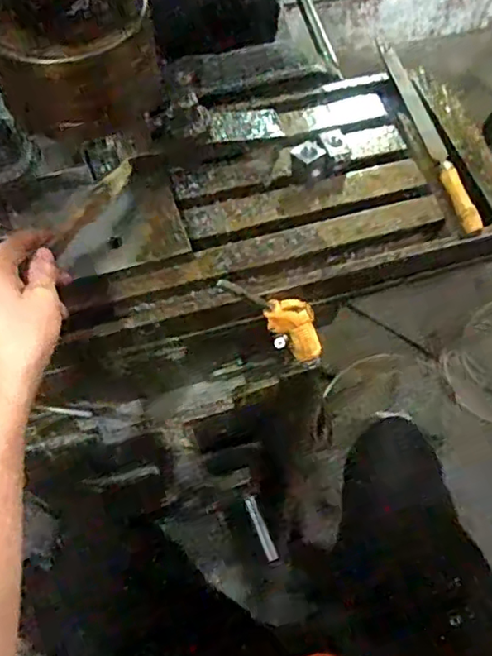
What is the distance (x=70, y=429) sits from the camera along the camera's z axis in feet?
2.148

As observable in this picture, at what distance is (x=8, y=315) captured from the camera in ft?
1.308

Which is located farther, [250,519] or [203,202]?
[250,519]

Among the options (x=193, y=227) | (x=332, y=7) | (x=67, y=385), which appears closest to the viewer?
(x=193, y=227)

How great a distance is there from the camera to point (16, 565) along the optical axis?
1.211 ft

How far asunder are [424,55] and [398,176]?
1655mm

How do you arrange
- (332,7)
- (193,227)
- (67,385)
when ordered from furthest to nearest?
(332,7) > (67,385) > (193,227)

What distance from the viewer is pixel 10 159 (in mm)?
511

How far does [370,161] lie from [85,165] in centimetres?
28.0

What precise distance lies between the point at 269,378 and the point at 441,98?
1.240 ft

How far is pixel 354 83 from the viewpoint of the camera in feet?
2.161

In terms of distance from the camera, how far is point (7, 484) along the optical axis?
0.373m

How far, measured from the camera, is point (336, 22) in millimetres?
1869

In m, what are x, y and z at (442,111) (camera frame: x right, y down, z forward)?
(0.217, -0.239, 0.642)

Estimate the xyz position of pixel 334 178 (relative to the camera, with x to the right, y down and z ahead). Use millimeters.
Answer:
(89, -151, 588)

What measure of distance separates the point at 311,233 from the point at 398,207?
9.4cm

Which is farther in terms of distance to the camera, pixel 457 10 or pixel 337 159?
pixel 457 10

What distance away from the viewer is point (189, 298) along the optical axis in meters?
0.532

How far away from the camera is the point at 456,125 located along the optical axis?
0.632 m

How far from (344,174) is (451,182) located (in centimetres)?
10.9

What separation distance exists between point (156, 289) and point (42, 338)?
0.483ft

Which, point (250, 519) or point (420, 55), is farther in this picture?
point (420, 55)

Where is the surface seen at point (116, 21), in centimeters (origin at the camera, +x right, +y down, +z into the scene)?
(-9.1, -21.5, 41.5)
